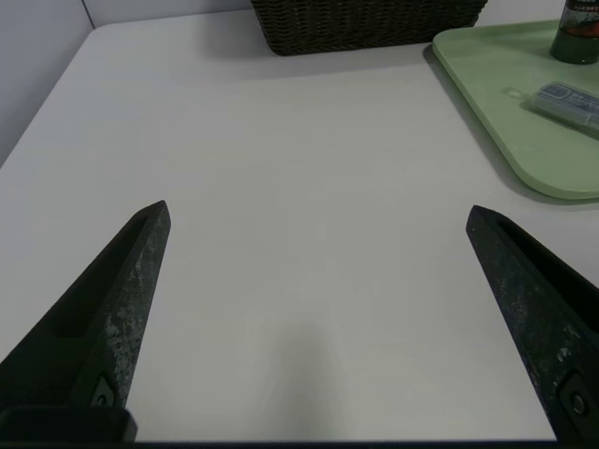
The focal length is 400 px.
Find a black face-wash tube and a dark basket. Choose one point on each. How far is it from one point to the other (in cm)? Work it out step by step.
Black face-wash tube: at (593, 19), depth ≈ 36.5 cm
Dark basket: at (307, 25), depth ≈ 42.4 cm
Offset across the image ≈ 26.0 cm
Depth offset = 42.4 - 36.5 = 5.9 cm
Total distance = √(offset across the image² + depth offset²) = √(26.0² + 5.9²) = 26.7 cm
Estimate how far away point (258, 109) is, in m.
0.39
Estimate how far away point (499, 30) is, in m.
0.44
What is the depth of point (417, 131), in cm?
34.6
